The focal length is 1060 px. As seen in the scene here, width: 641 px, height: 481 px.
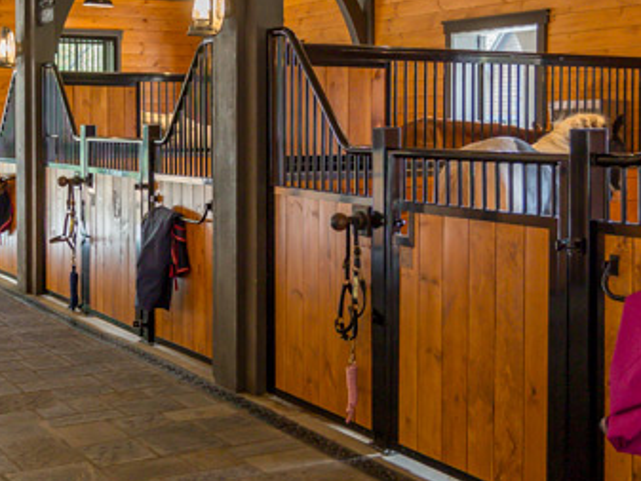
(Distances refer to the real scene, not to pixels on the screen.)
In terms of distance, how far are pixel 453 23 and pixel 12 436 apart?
5778 millimetres

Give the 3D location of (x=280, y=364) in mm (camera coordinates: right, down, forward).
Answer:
(-164, 500, 4371)

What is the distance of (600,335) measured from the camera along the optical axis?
2.82 metres

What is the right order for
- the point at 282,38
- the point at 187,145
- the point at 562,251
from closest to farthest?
the point at 562,251, the point at 282,38, the point at 187,145

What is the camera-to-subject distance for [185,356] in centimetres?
513

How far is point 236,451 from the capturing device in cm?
370

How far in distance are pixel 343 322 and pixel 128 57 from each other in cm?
837

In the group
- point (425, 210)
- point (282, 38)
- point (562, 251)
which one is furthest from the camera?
point (282, 38)

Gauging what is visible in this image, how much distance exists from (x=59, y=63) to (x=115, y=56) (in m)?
0.61

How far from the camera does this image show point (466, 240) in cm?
323

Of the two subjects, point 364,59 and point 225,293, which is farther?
point 364,59

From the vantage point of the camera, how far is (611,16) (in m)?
7.29

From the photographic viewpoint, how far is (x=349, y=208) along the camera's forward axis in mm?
3921

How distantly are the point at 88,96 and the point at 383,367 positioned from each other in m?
5.41

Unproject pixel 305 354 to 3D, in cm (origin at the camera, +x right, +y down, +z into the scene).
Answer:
(-6, 44, 418)

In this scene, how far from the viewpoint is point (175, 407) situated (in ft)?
14.0

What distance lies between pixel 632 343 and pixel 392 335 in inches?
44.5

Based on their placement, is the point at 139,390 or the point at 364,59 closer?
the point at 139,390

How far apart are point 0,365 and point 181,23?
25.0 feet

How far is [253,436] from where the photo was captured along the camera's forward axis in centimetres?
388

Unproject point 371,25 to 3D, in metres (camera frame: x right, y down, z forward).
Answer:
(0.47, -1.98, 9.67)

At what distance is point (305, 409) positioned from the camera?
13.7 ft

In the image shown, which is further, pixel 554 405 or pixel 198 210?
pixel 198 210
